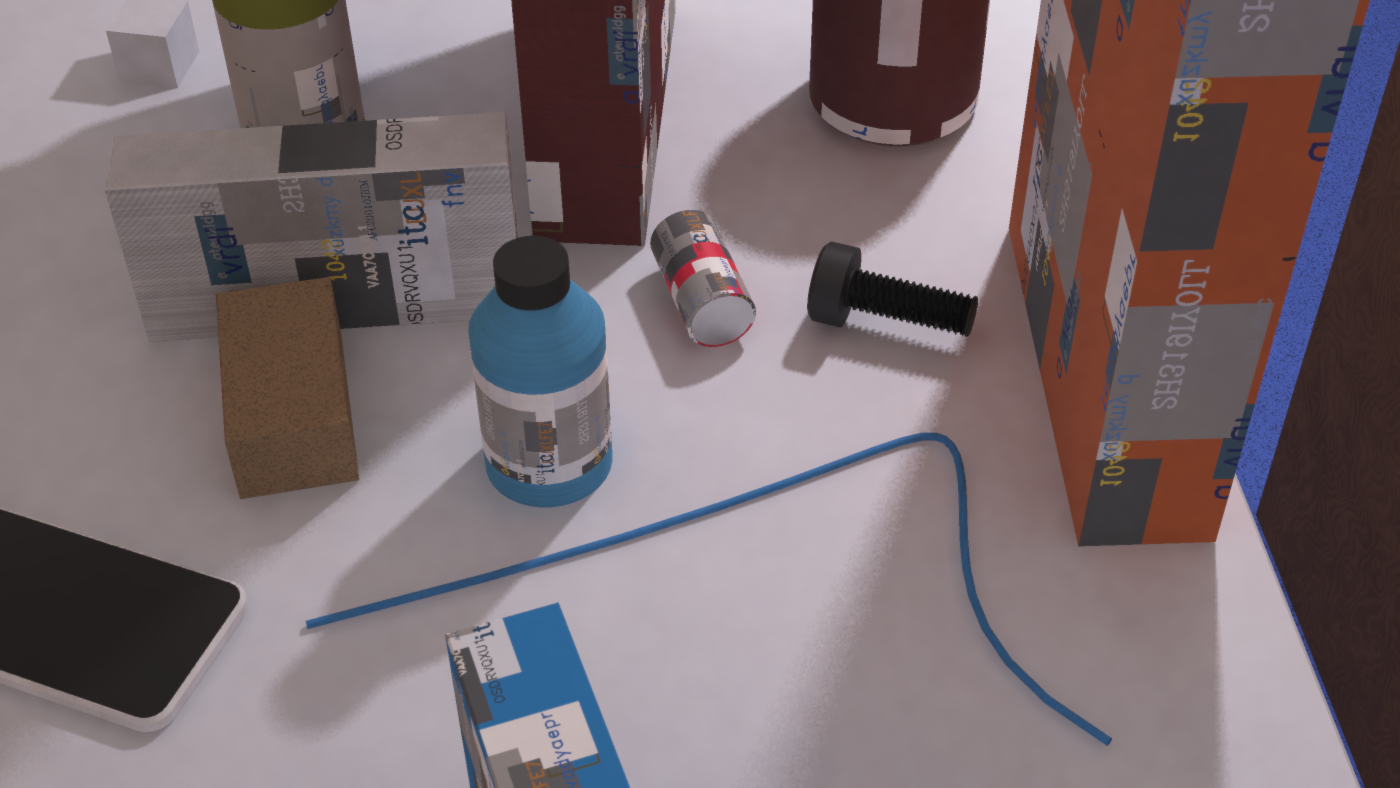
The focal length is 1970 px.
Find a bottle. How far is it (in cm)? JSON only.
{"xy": [541, 378], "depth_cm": 78.7}
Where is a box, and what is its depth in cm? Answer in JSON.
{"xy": [315, 217], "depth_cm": 87.0}
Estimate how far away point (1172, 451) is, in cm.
78.4
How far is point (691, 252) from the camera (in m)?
0.908
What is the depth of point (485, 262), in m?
0.898
